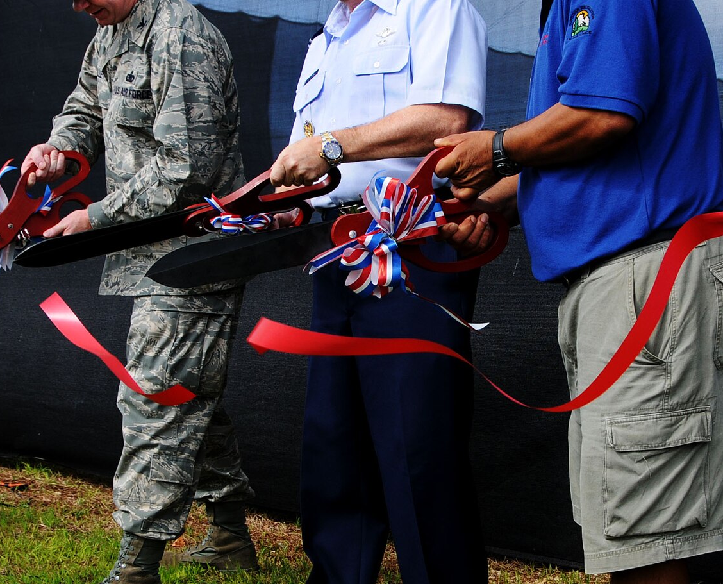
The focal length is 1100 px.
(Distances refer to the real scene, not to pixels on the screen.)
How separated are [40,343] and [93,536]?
50.9 inches

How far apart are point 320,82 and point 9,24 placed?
3.22 meters

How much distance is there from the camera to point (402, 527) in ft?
6.92

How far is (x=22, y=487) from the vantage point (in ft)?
13.7

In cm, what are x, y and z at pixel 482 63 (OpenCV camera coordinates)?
(23, -44, 215)

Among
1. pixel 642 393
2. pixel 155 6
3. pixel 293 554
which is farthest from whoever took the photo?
pixel 293 554

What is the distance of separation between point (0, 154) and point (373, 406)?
138 inches

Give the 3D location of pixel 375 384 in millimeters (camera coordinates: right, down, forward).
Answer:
(27, 179, 2120)

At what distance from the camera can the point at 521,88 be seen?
341 centimetres

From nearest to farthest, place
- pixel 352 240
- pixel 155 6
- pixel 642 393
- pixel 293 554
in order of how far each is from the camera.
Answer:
pixel 642 393 → pixel 352 240 → pixel 155 6 → pixel 293 554

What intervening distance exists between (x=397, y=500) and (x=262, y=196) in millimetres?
669

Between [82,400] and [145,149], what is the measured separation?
1861mm

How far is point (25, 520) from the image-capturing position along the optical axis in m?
3.63

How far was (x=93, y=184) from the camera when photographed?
4618 millimetres

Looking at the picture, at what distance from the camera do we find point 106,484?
14.1 feet

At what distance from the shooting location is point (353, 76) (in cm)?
222

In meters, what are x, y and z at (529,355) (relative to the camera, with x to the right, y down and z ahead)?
(0.46, 0.17, 3.03)

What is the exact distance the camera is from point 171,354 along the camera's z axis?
260 cm

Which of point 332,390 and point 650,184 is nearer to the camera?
point 650,184

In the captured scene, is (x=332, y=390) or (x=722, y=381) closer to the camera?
(x=722, y=381)

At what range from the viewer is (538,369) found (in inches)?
118

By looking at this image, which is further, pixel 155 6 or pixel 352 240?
pixel 155 6

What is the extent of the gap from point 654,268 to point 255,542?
2130 mm
